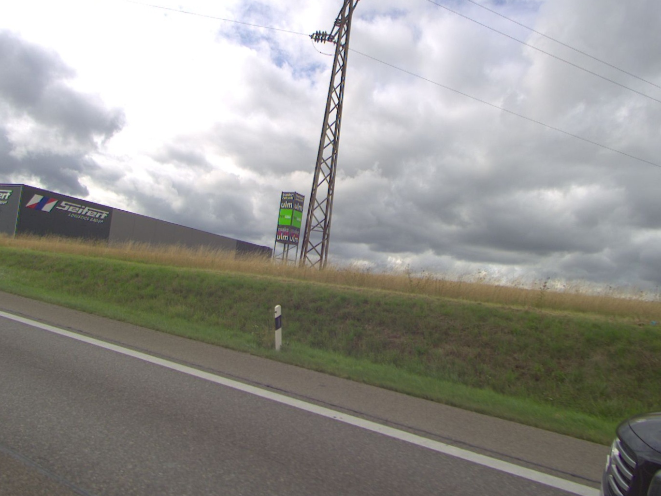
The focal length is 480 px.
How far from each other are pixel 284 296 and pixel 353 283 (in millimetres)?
3150

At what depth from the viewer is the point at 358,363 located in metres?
9.07

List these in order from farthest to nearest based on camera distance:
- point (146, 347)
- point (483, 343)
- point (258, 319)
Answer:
point (258, 319)
point (483, 343)
point (146, 347)

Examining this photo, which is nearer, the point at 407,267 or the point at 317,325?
the point at 317,325

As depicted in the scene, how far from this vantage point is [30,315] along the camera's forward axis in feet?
31.5

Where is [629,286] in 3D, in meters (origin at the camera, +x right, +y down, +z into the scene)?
(7.83, 0.99, 12.72)

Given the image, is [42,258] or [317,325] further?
[42,258]

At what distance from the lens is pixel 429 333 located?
34.7 ft

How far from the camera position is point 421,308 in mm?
11387

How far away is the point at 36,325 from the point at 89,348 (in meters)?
2.30

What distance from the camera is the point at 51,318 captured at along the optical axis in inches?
378

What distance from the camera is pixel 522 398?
8398mm

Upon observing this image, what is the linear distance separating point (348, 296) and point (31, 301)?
8.36 m

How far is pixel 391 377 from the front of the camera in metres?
8.20

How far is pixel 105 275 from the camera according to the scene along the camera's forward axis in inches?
652

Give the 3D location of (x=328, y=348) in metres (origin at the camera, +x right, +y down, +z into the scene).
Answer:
(-0.05, 2.17, 10.63)

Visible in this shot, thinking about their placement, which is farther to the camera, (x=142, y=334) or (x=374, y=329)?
(x=374, y=329)

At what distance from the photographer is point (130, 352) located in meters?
7.33

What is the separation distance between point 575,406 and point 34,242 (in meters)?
25.0

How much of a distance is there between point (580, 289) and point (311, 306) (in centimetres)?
833

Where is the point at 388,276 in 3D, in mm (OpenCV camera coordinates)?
(1846, 882, 15374)

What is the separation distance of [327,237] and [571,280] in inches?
395

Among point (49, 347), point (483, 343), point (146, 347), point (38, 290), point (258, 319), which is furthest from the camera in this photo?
point (38, 290)
